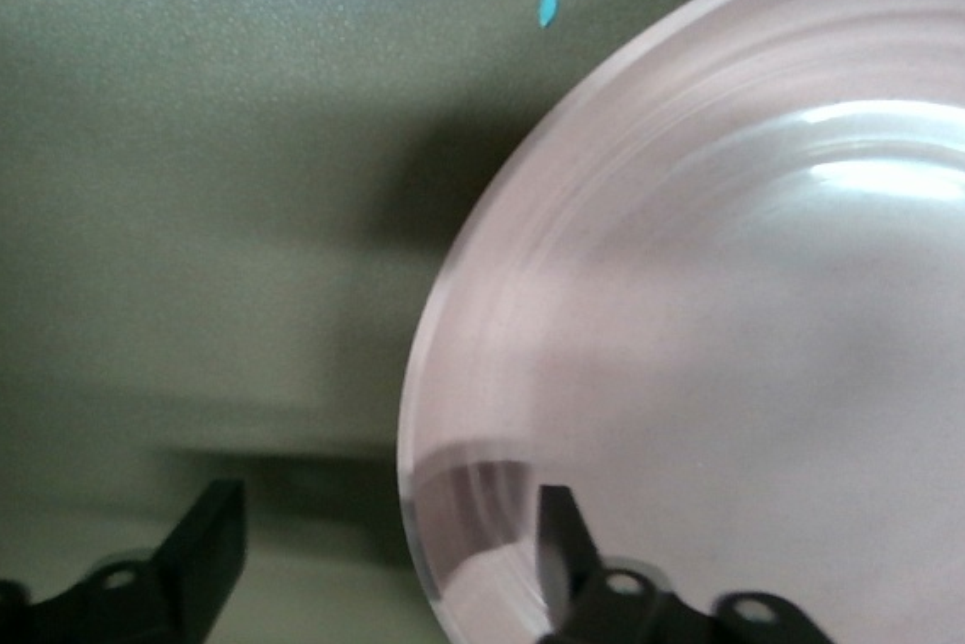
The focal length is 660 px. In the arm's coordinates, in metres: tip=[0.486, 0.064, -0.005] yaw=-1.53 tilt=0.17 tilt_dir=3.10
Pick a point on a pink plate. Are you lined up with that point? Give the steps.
Pink plate: pixel (695, 318)
Where the gripper would land: (390, 529)
Offset right in the picture ≈ 0.071 m
Offset up in the picture ≈ 0.055 m
Picture right, in the arm's axes = (cos(yaw), sin(yaw)) = (cos(-1.53), sin(-1.53)) = (0.041, -0.999)
Picture up, in the arm's axes = (-sin(yaw), cos(yaw)) = (0.999, 0.041)
Move = offset right * picture right + offset up * picture up = 0.071 * (0.041, -0.999) + 0.055 * (0.999, 0.041) = (0.058, -0.069) m
Target = tip + move = (0.486, 0.064) + (0.058, -0.069) = (0.544, -0.005) m
Length of the move = sqrt(0.058^2 + (-0.069)^2) = 0.090 m
Lined up (within 0.02 m)? 0.090 >= 0.02, so no
